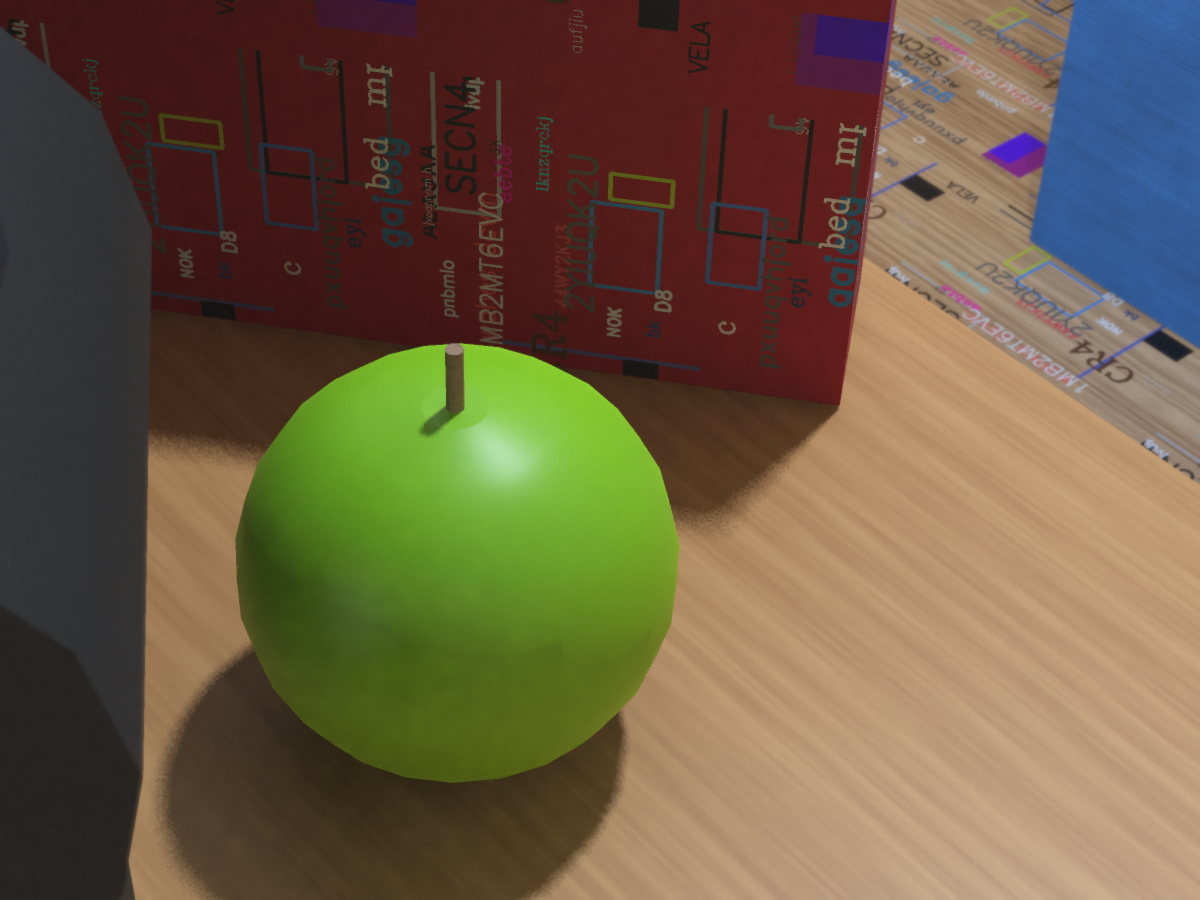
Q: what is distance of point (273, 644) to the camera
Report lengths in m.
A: 0.313 meters
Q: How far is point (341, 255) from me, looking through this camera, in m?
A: 0.401 meters
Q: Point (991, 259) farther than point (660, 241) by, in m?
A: 1.588 meters
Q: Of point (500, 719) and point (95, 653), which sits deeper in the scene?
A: point (500, 719)
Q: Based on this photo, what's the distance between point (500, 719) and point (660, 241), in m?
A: 0.109 meters
